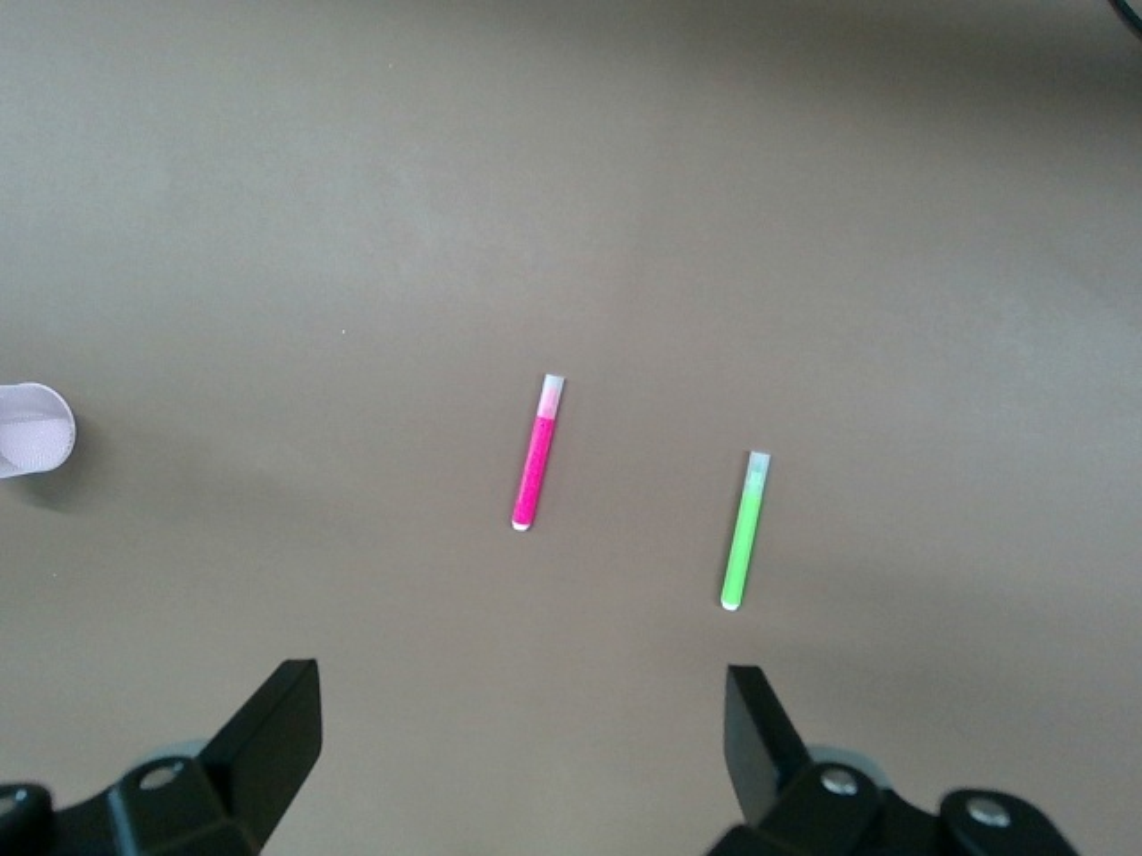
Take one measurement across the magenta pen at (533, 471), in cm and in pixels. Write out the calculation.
Actual span ≈ 13.5 cm
Edge pixels: (520, 531), (556, 374)
Span in pixels = √((556 - 520)² + (531 - 374)²) = 161 px
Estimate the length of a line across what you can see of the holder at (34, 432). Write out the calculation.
Actual span ≈ 7.9 cm
Edge pixels: (38, 384), (38, 473)
Span in pixels = 473 - 384 = 89 px
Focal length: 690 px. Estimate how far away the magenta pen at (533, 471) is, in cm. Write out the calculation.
Depth = focal length × actual span / span in pixels = 690 × 13.5 / 161 = 57.9 cm
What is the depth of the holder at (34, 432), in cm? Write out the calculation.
Depth = focal length × actual span / span in pixels = 690 × 7.9 / 89 = 61.2 cm
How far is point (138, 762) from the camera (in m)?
0.647
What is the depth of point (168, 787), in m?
0.103
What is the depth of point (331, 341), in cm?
59.2
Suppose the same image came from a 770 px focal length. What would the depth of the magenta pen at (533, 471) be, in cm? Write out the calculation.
Depth = focal length × actual span / span in pixels = 770 × 13.5 / 161 = 64.6 cm
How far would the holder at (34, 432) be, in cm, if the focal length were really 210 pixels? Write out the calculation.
Depth = focal length × actual span / span in pixels = 210 × 7.9 / 89 = 18.6 cm
